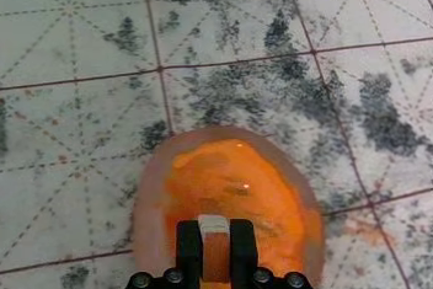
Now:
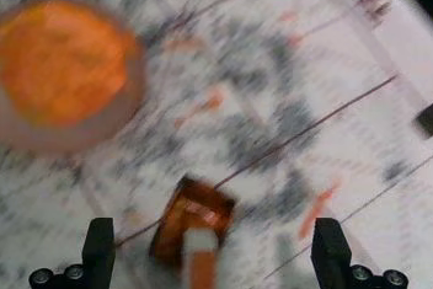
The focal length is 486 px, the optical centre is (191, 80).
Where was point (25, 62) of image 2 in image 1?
[194, 209]
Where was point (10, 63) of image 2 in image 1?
[179, 206]
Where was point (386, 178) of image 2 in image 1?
out of view
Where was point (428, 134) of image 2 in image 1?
out of view
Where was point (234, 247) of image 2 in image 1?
out of view
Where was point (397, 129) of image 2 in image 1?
out of view
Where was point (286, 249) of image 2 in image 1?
out of view
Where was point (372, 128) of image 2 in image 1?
out of view
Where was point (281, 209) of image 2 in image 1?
out of view
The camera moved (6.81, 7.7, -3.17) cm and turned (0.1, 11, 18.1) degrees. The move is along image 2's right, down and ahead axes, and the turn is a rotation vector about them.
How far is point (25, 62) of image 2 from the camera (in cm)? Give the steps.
Match in image 1: (194, 209)
Lens distortion: small
Without the rotation = (194, 209) rotated by (-0.1, -11, -18.1) degrees = (142, 218)
Disparity in y = 218 - 62 = 156 px
Pixels from centre = 218 - 80 = 138 px
Depth = (focal length · move down - pixels from centre · move ahead) / disparity = (486 · 7.7 - 138 · (-3.17)) / 156 = (3742.2 - (-437.46)) / 156 = 4179.66 / 156 = 26.8 cm
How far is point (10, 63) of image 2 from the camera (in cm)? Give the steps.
Match in image 1: (179, 206)
Lens distortion: small
Without the rotation = (179, 206) rotated by (-0.1, -11, -18.1) degrees = (127, 221)
Disparity in y = 221 - 63 = 158 px
Pixels from centre = 221 - 80 = 141 px
Depth = (focal length · move down - pixels from centre · move ahead) / disparity = (486 · 7.7 - 141 · (-3.17)) / 158 = (3742.2 - (-446.97)) / 158 = 4189.17 / 158 = 26.5 cm
